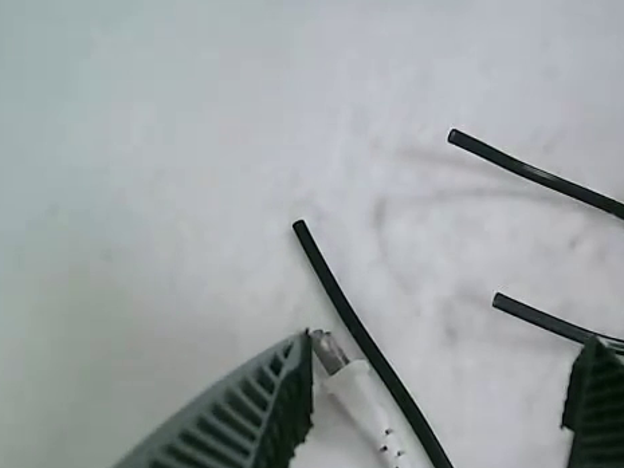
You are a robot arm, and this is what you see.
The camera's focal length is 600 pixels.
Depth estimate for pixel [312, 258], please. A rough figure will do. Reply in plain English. Pixel [312, 258] has a depth from the camera of 0.23 m.
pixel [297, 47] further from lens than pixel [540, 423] Yes.
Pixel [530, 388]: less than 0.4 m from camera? Yes.
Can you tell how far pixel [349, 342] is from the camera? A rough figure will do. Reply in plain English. Relative to the camera, pixel [349, 342] sits at a depth of 0.22 m.
